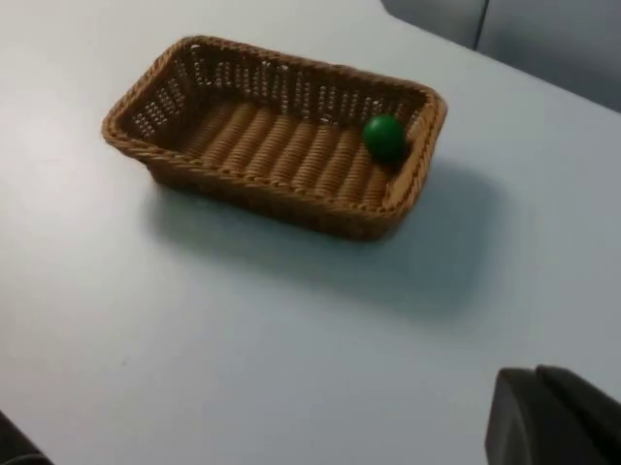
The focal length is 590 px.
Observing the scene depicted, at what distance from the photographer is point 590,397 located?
0.344ft

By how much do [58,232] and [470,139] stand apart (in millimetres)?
433

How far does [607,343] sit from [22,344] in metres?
0.47

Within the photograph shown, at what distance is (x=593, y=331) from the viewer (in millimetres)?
498

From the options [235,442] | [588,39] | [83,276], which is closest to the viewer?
[235,442]

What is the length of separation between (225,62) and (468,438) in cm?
45.7

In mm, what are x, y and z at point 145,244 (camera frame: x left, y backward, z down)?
(148, -535, -4)

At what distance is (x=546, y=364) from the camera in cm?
47.4

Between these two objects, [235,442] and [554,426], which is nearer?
[554,426]

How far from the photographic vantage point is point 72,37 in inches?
28.85

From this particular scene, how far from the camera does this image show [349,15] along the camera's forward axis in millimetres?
813

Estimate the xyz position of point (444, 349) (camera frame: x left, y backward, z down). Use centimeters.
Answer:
(-10.9, -47.8, 8.1)

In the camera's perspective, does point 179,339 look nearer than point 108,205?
Yes

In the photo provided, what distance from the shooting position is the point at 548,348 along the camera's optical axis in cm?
48.4

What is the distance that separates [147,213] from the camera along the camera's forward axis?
0.56m

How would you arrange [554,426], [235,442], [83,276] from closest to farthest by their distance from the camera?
[554,426], [235,442], [83,276]

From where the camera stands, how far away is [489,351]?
479mm

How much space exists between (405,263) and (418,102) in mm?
183

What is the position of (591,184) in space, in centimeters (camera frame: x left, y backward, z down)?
(-29.2, -61.8, -6.7)

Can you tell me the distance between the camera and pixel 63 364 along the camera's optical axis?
45.6cm

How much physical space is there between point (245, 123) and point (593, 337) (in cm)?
40.0

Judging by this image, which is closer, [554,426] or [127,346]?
[554,426]

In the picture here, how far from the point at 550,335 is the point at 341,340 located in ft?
0.57
